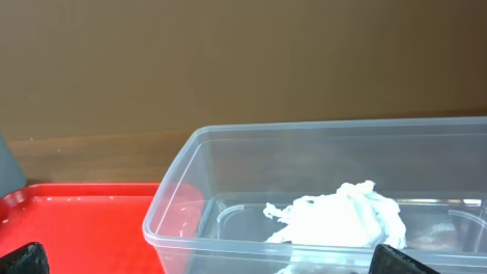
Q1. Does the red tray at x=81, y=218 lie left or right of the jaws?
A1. Left

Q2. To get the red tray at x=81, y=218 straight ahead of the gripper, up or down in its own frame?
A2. Down

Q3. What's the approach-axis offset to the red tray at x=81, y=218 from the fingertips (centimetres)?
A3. 27.2 centimetres

